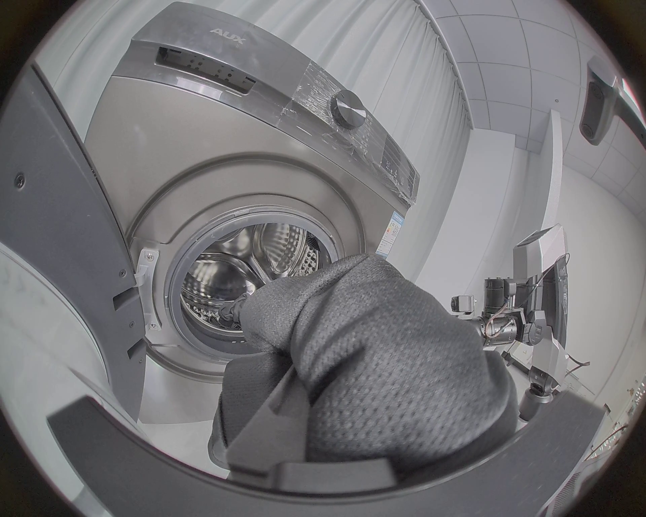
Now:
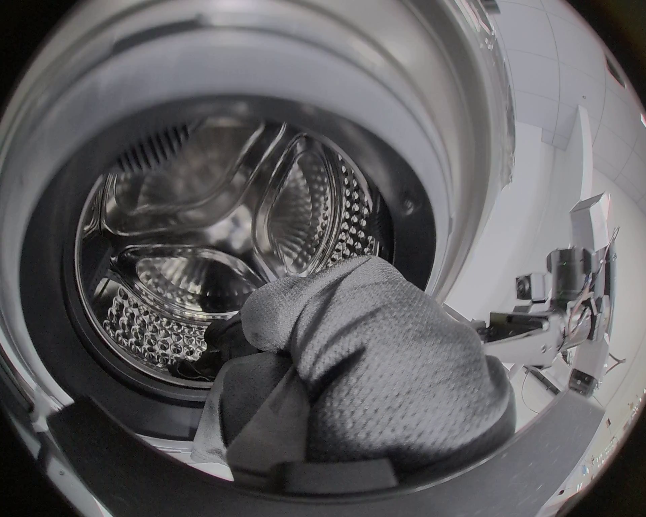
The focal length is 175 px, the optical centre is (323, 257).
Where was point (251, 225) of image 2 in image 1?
[250, 240]
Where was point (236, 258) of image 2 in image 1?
[239, 260]
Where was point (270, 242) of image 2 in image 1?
[262, 251]
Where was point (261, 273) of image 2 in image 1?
[255, 271]
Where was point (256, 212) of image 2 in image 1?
[252, 232]
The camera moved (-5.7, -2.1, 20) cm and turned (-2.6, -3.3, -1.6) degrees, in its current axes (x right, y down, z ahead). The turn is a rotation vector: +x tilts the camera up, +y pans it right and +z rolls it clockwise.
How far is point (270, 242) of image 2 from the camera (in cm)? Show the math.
In image 1: (262, 251)
Lens distortion: small
Corrected for the turn = (262, 251) rotated by (2.6, 3.3, 1.6) degrees = (273, 242)
Disparity in x = 273 − 270 = 3 px, too small to triangulate
Estimated depth ≈ 35.4 cm
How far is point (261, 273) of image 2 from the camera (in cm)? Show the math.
In image 1: (255, 271)
Lens distortion: small
Corrected for the turn = (255, 271) rotated by (2.6, 3.3, 1.6) degrees = (266, 261)
Disparity in y = 261 − 273 = -12 px
Pixels from centre = 261 − 257 = 4 px
Depth = (focal length × move down − pixels from centre × move ahead) / disparity = (175 × (-2.1) − 4 × 20) / (-12) = (-367.5 − 80) / (-12) = -447.5 / (-12) = 37.3 cm
